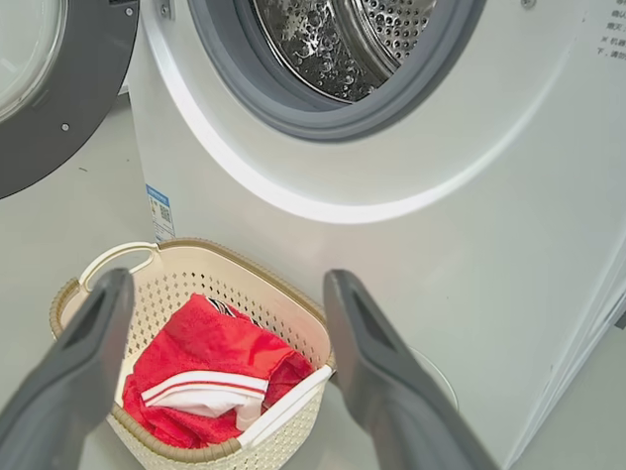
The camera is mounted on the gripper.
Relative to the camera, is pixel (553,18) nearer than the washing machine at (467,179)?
yes

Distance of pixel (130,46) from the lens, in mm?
about 517 mm

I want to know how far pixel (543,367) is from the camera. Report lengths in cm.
about 40.8 cm

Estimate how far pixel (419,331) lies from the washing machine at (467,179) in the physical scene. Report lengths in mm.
about 147 mm

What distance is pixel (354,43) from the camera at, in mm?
about 437 mm

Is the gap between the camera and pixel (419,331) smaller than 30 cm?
no

